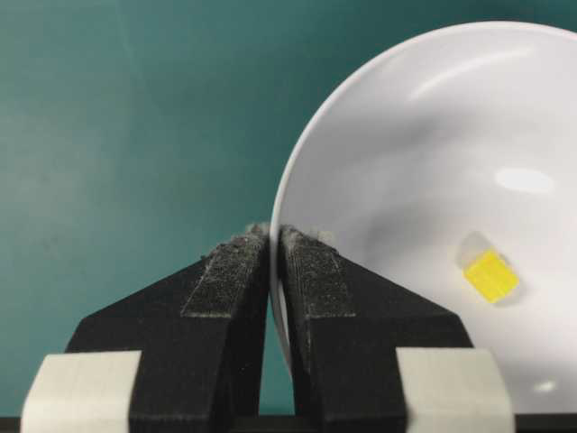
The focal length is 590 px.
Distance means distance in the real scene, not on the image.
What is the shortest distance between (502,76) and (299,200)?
7.4cm

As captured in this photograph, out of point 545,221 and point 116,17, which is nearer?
point 545,221

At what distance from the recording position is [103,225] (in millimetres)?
236

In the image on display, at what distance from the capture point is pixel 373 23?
9.48 inches

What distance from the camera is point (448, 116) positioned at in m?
0.190

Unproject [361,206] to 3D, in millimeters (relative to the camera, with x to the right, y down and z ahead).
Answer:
(26, -6, 197)

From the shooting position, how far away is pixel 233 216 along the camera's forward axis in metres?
0.234

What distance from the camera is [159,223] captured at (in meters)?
0.235

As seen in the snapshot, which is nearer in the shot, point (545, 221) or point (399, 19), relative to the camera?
point (545, 221)

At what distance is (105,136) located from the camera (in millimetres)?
240

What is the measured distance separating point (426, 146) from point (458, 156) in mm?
12

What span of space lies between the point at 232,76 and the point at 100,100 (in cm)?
5.5

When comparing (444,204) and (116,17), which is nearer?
(444,204)

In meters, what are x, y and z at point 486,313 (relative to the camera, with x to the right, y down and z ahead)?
(0.071, 0.031, 0.207)

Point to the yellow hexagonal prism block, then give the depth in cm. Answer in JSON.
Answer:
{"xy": [489, 275], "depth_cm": 20.7}

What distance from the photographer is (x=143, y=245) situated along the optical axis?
234 millimetres

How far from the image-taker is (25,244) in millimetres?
236

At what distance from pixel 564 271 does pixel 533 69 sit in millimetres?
70

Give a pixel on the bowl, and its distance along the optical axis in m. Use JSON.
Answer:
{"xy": [433, 125], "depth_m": 0.191}
